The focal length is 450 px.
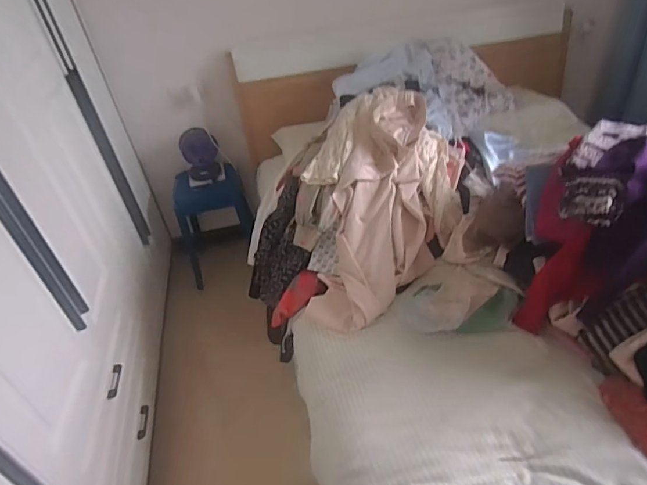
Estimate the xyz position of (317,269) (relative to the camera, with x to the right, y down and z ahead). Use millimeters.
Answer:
(-12, 79, 1338)

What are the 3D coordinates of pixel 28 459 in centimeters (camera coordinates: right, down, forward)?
(-57.2, 42.3, 94.4)

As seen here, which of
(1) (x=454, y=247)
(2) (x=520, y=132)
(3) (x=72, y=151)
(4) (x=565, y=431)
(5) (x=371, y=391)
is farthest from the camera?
(2) (x=520, y=132)

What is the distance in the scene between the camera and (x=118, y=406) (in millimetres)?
1355

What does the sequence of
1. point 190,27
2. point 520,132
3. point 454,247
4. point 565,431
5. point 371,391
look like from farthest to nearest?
point 190,27, point 520,132, point 454,247, point 371,391, point 565,431

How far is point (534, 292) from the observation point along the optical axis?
1109mm

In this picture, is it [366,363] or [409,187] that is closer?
[366,363]

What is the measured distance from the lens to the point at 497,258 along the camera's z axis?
4.133 ft

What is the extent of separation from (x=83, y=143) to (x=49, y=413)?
2.909 ft

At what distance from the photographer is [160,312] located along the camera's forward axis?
1.994 m

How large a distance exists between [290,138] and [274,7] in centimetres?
79.1

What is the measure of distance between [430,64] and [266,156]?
0.821 meters

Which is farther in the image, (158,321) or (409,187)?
(158,321)

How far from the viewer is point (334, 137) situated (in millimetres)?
1489

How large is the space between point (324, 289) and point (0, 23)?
108.5cm

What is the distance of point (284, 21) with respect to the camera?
231.8 cm

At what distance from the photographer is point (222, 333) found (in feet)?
7.194

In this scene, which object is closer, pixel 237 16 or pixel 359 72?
pixel 359 72

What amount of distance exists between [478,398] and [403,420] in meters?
0.170

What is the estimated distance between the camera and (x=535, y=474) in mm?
844

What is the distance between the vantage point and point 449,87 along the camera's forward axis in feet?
5.952

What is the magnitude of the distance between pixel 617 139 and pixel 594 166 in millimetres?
135

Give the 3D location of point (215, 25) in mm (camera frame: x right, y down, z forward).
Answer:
(-518, -1069, 2214)
